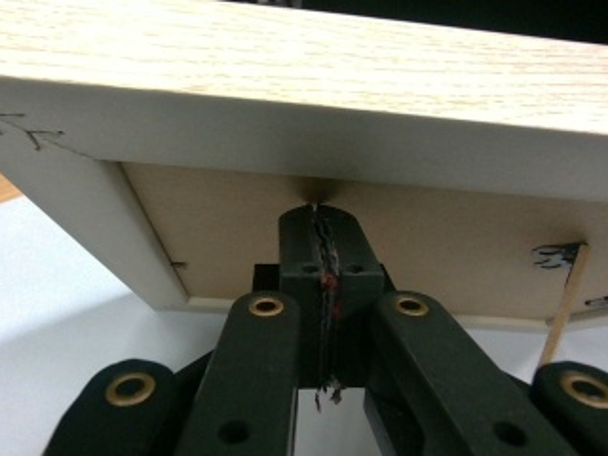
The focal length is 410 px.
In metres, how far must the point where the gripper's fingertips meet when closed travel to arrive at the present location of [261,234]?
0.043

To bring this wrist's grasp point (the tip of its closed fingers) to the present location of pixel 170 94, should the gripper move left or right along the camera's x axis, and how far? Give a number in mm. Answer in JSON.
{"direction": "left", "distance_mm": 22}

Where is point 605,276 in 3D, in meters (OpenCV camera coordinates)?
(0.133, 0.021, 0.191)

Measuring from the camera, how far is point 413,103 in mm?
81

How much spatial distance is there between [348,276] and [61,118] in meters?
0.059

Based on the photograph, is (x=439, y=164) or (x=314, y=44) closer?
(x=314, y=44)

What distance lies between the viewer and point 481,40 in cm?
9.0

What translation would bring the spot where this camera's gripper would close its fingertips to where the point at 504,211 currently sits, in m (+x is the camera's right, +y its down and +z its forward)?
(0.063, -0.013, 0.025)

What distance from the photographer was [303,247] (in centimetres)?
8.9

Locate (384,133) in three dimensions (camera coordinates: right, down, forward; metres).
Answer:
(0.016, -0.019, 0.086)

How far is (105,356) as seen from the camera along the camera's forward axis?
212 mm

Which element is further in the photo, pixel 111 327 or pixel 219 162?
pixel 111 327

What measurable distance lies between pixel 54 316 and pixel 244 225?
0.153m

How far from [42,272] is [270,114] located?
0.236 meters

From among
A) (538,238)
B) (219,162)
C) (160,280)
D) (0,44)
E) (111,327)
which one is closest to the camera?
(0,44)

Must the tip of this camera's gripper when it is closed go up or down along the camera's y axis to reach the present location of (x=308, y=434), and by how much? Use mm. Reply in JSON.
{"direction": "down", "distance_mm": 94}

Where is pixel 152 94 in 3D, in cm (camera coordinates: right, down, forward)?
(-2.3, -2.1, 6.2)

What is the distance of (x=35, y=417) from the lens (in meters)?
0.186

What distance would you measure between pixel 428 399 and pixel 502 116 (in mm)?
57

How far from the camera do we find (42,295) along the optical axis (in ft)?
0.754

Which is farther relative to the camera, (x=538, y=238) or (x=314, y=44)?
(x=538, y=238)

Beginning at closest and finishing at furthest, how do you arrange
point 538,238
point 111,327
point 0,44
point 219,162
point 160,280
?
1. point 0,44
2. point 219,162
3. point 538,238
4. point 160,280
5. point 111,327

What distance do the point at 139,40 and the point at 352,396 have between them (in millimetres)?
203

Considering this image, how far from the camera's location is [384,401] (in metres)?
0.076

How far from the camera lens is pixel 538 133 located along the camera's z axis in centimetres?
8.6

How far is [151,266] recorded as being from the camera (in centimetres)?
17.4

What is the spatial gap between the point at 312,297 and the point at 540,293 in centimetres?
18.0
